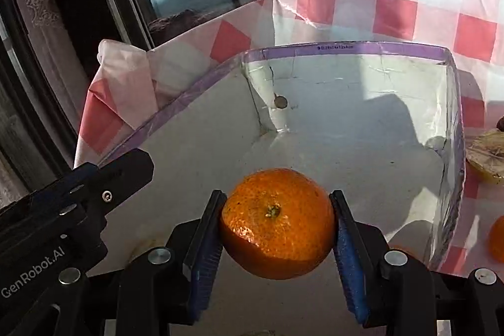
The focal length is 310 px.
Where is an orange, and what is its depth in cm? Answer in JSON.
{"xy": [277, 224], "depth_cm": 9.4}
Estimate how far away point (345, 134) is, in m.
0.356
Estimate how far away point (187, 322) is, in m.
0.063
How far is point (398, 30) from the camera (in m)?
0.374
